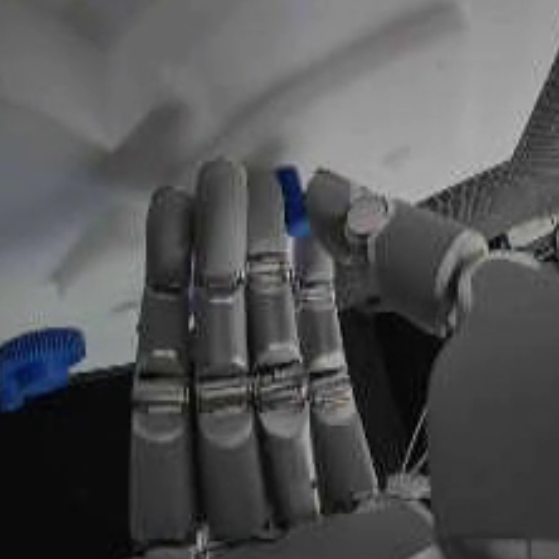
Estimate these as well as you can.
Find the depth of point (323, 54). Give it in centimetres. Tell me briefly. 9cm or so.
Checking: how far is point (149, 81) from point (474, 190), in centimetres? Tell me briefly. roughly 27cm
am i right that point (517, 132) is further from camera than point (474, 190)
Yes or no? no
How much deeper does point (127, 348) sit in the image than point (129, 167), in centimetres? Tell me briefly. Around 19cm deeper.
